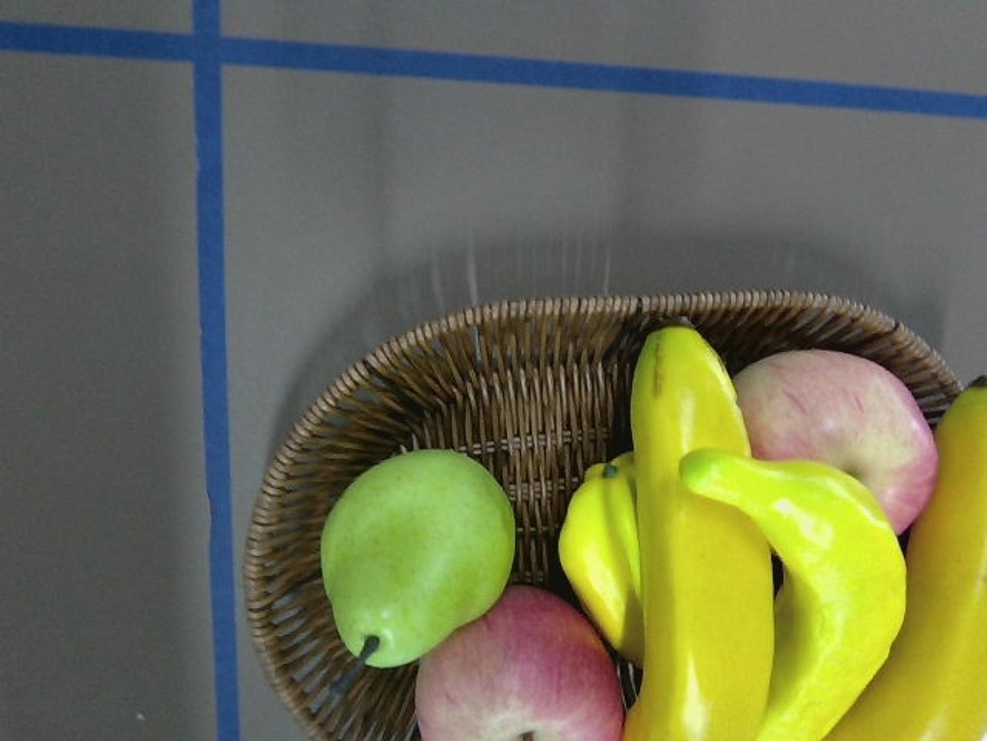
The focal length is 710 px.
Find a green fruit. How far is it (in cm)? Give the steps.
Location: (420, 531)
Edges: (332, 605), (502, 488)
Size in pixels = √((502 − 332)² + (605 − 488)²) = 206 px
True size ≈ 7.6 cm
Distance = focal length × true size / size in pixels = 710 × 7.6 / 206 = 26.2 cm
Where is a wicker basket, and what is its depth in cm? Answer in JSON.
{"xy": [518, 385], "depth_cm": 30.2}
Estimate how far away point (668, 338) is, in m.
0.257
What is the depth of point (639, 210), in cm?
29.9
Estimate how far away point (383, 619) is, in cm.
22.6
